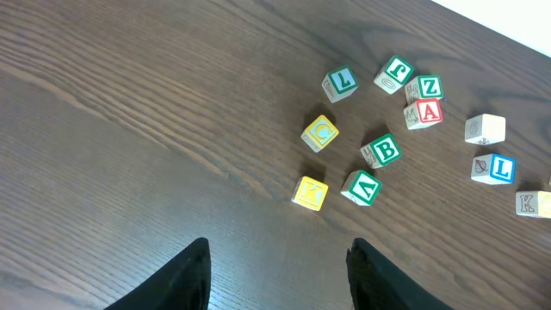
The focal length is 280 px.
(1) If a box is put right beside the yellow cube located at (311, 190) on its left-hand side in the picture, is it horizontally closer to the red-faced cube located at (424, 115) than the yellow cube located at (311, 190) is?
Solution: no
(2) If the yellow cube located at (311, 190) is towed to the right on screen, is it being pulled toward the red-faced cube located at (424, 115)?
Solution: yes
